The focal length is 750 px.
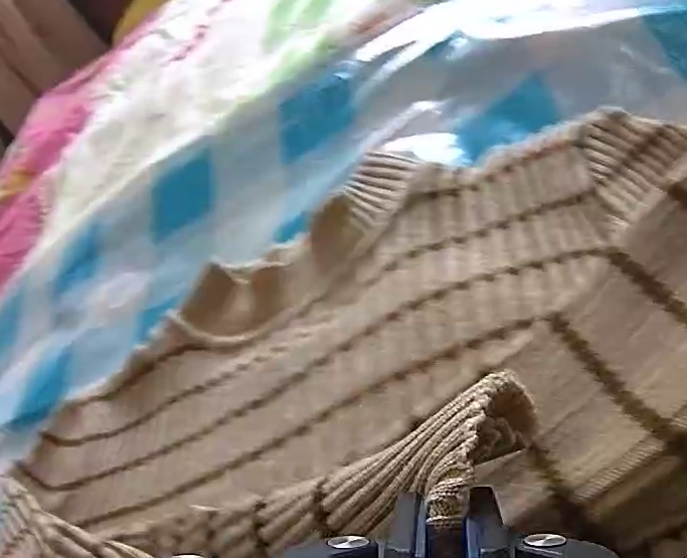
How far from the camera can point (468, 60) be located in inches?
14.73

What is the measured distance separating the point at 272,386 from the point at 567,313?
141 millimetres

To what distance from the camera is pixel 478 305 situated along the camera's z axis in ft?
0.84

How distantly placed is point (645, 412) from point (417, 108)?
253 mm

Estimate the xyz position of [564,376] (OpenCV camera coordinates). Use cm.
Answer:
(6.1, 2.7, 20.1)

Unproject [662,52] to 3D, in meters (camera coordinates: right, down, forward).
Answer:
(0.130, -0.097, 0.283)

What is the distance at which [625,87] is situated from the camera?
0.29m

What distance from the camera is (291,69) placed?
0.50 meters

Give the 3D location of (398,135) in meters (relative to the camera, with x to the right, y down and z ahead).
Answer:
(0.028, -0.076, 0.391)

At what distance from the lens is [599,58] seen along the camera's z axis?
307 mm

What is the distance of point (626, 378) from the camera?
0.607 ft

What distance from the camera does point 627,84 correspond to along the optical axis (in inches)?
11.54

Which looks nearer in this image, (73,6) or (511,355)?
(511,355)

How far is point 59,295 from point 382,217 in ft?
1.04

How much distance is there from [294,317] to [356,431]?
9.2cm

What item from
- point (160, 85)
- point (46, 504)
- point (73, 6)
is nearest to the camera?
point (46, 504)

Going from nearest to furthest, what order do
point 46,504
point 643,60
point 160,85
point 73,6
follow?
point 643,60 < point 46,504 < point 160,85 < point 73,6

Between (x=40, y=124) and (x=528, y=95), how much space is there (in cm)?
100.6

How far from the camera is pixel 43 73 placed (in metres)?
2.17

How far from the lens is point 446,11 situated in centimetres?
42.5

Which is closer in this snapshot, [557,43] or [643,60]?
[643,60]

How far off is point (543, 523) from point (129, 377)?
0.28 meters
